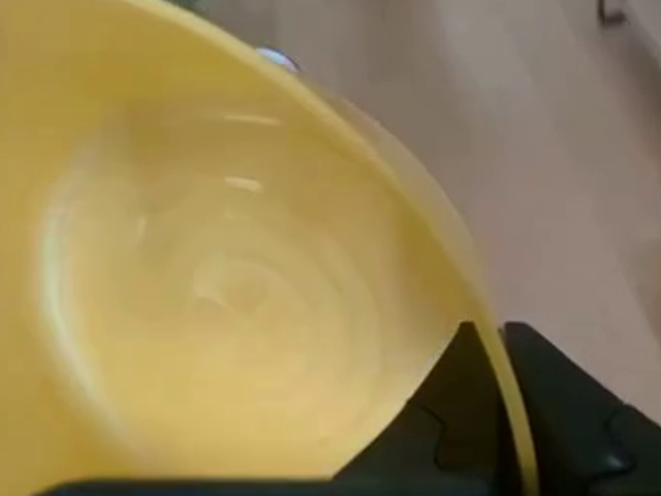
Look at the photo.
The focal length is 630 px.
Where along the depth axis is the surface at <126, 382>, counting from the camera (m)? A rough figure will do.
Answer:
0.15 m
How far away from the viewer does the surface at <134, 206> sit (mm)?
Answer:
147 mm
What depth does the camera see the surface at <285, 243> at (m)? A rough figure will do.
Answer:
0.14 m
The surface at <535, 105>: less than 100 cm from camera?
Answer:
Yes
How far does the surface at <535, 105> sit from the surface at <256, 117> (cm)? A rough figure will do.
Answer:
41 cm
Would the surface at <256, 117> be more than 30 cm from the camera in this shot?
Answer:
No
